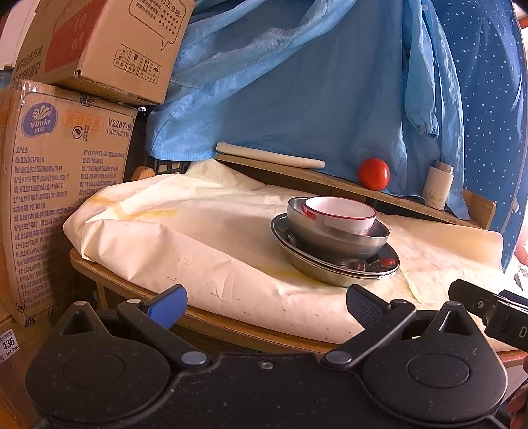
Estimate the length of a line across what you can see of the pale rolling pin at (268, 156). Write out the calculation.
True size ≈ 24.2 cm
Opposite edges: (216, 146), (324, 167)
Size in the image = √((324 − 216)² + (167 − 146)²) = 110 px
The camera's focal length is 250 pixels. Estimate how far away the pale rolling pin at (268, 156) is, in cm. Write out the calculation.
Distance = focal length × true size ÷ size in the image = 250 × 24.2 ÷ 110 = 55.0 cm
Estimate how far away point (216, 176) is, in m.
0.520
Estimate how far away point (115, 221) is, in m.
0.211
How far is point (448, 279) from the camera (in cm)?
30.8
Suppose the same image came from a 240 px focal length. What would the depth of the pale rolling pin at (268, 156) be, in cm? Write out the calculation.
Distance = focal length × true size ÷ size in the image = 240 × 24.2 ÷ 110 = 52.8 cm
